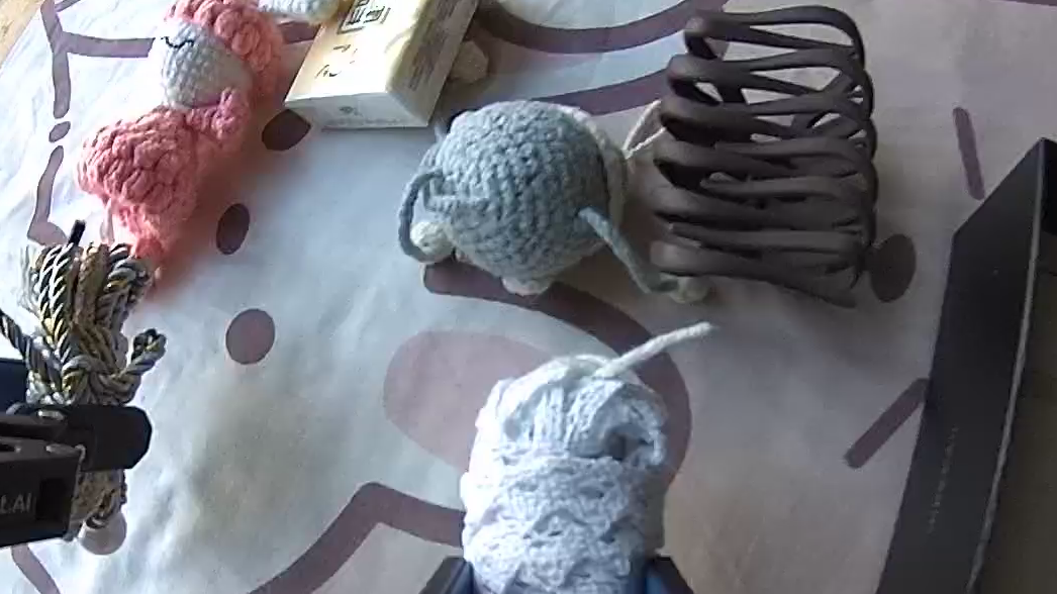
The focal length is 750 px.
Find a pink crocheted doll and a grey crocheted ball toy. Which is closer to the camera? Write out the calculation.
Pink crocheted doll: at (219, 46), depth ≈ 23.5 cm
Grey crocheted ball toy: at (522, 188), depth ≈ 19.1 cm
Depths: 19.1 < 23.5
Answer: grey crocheted ball toy
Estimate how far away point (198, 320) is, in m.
0.256
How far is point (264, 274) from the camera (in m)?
0.255
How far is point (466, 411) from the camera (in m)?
0.234
